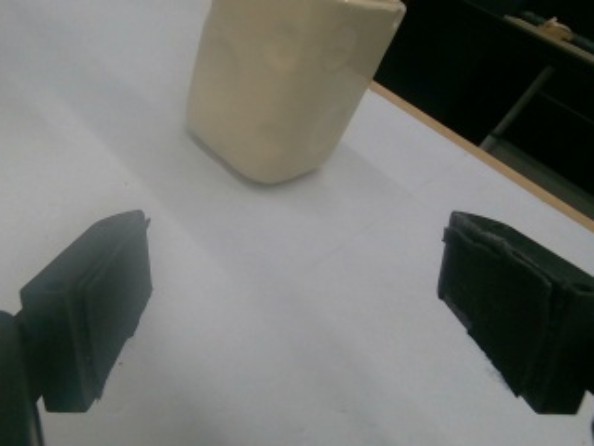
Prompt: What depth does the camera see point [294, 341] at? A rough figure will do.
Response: Roughly 17 centimeters.

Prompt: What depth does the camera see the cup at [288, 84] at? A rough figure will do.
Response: Roughly 19 centimeters.

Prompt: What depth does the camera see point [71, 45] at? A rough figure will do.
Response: Roughly 28 centimeters.

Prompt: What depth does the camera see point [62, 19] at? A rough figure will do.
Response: Roughly 30 centimeters.

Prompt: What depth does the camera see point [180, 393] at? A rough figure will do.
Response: Roughly 14 centimeters.

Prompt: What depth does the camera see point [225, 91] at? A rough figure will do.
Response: Roughly 21 centimeters.

